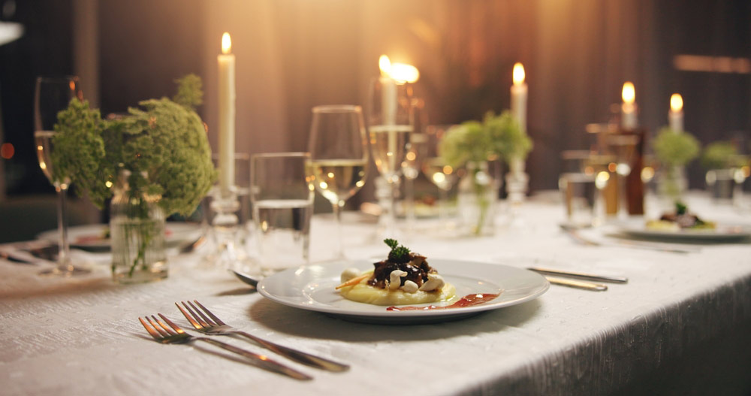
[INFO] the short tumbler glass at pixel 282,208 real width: 6.6 centimeters.
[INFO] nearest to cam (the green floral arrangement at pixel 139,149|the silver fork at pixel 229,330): The silver fork.
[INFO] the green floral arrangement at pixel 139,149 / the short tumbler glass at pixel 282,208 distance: 16.5 centimeters.
